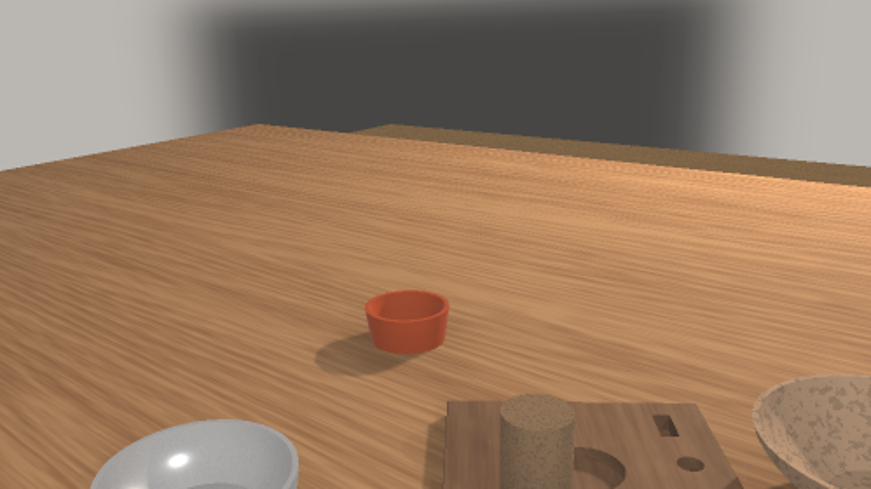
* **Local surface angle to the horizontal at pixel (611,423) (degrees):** 0
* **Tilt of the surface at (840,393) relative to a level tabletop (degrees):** 59
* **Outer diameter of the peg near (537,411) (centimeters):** 3.2
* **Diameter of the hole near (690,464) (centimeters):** 1.3
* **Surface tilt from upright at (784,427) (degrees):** 41
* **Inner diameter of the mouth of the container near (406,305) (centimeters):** 5.5
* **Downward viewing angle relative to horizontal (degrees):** 18
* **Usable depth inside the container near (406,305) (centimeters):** 2.2
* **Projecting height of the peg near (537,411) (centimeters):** 5.3
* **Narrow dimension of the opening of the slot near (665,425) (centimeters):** 1.0
